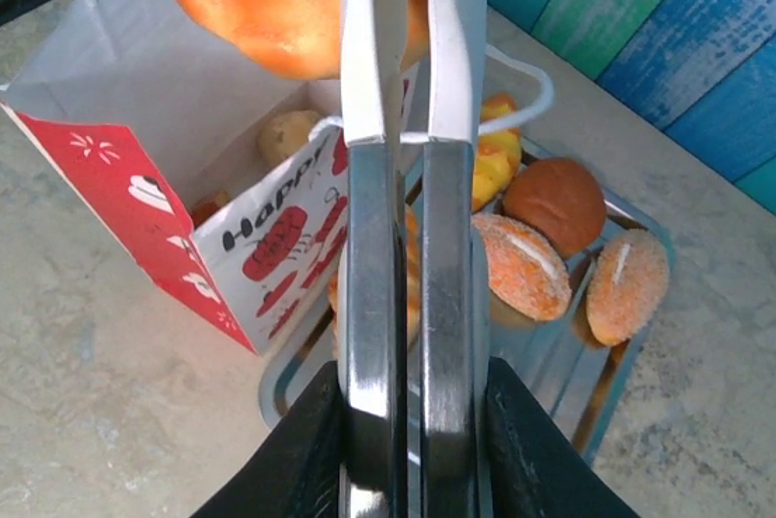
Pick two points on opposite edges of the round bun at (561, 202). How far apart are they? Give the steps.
Physical size ≈ 8.9 cm
Edges: (520, 172), (600, 232)
Size in pixels = sqrt((600 - 520)^2 + (232 - 172)^2) = 100 px
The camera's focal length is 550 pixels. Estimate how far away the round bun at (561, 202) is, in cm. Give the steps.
Distance from the camera = focal length * physical size / size in pixels = 550 * 8.9 / 100 = 49.0 cm
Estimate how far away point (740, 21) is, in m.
0.492
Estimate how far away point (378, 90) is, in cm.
9.3
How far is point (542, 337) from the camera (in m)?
0.486
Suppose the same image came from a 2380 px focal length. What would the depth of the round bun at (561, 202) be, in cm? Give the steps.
Distance from the camera = focal length * physical size / size in pixels = 2380 * 8.9 / 100 = 211.8 cm
